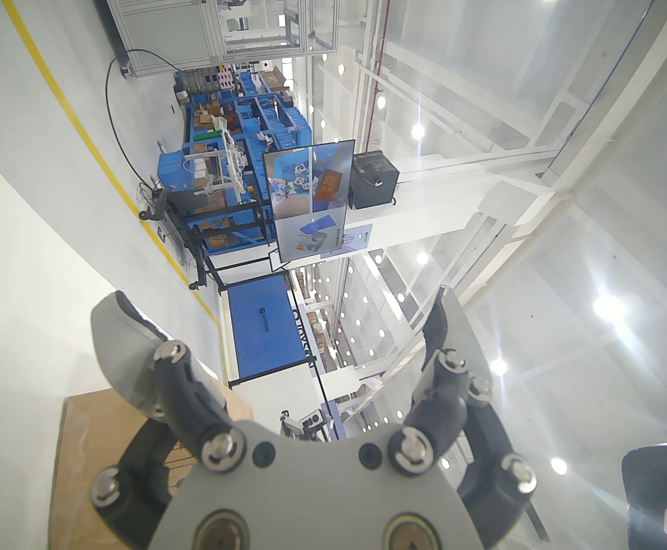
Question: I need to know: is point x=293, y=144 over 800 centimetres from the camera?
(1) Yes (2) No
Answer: (2) No

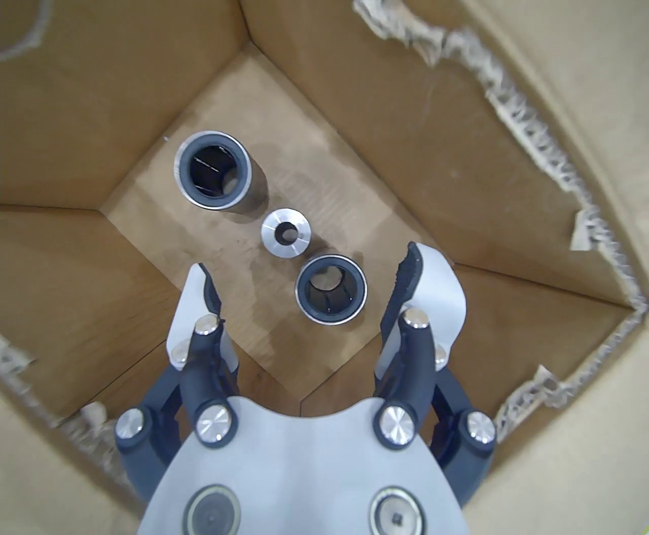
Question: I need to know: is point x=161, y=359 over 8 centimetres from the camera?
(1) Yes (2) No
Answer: (1) Yes

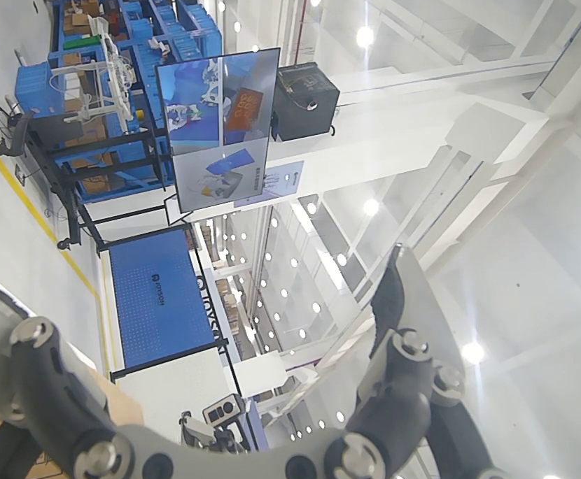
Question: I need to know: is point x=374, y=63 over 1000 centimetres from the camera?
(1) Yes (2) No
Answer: (2) No

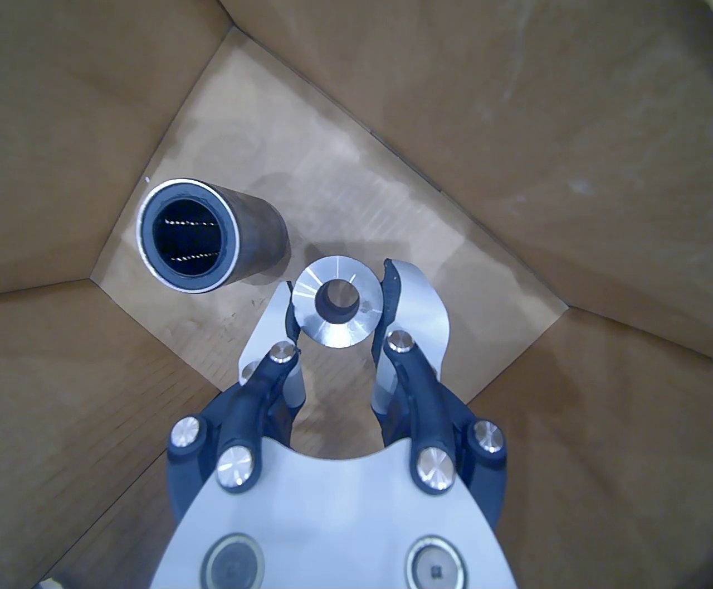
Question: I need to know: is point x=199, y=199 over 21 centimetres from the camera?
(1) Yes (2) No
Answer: (2) No

